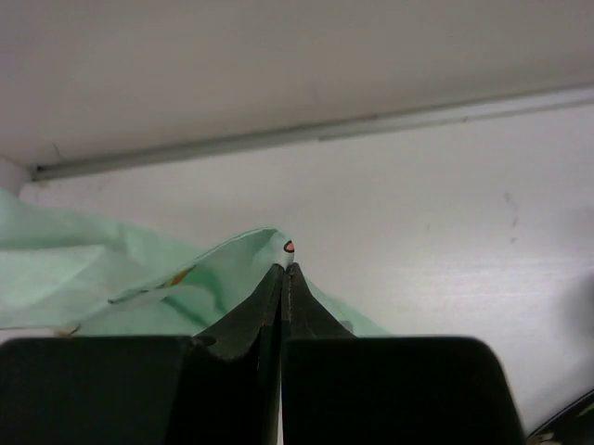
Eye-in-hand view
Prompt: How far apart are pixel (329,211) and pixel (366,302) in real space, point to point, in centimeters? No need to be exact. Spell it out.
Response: Thirteen centimetres.

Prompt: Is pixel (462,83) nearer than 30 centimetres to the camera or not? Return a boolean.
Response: False

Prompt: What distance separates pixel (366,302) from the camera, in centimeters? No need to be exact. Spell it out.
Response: Forty-three centimetres.

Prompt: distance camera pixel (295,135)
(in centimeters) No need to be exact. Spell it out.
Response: Fifty-six centimetres.

